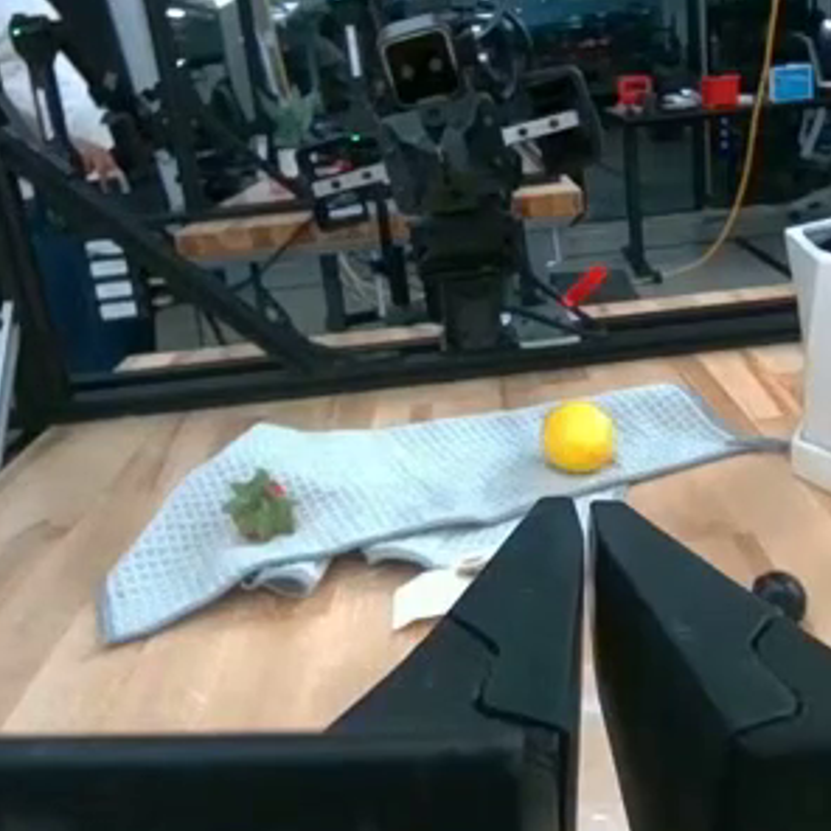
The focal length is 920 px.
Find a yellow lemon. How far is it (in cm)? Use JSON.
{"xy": [582, 428], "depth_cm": 55.9}
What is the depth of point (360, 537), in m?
0.494
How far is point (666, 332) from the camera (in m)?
0.779
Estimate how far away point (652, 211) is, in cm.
486.5
